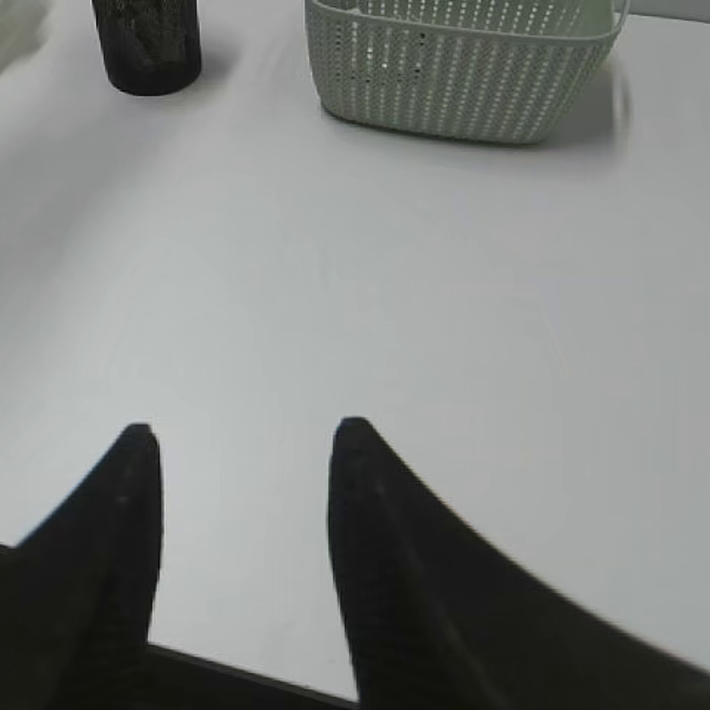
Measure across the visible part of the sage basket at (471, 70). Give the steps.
Real size ≈ 17.9 cm
Edge pixels: (312, 71), (595, 71)
Size in the image = 595 − 312 = 283 px
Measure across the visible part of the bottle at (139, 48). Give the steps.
Real size ≈ 7.2 cm
Edge pixels: (102, 48), (200, 48)
Size in the image = 200 − 102 = 98 px
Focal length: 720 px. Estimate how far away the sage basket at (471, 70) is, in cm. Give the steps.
Depth = focal length × real size ÷ size in the image = 720 × 17.9 ÷ 283 = 45.5 cm
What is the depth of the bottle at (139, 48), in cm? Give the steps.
Depth = focal length × real size ÷ size in the image = 720 × 7.2 ÷ 98 = 52.9 cm
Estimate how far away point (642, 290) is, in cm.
42.5
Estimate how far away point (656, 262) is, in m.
0.437
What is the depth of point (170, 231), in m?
0.463
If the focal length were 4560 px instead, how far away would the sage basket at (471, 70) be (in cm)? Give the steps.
Depth = focal length × real size ÷ size in the image = 4560 × 17.9 ÷ 283 = 288.4 cm
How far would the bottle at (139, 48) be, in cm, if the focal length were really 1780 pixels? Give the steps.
Depth = focal length × real size ÷ size in the image = 1780 × 7.2 ÷ 98 = 130.8 cm
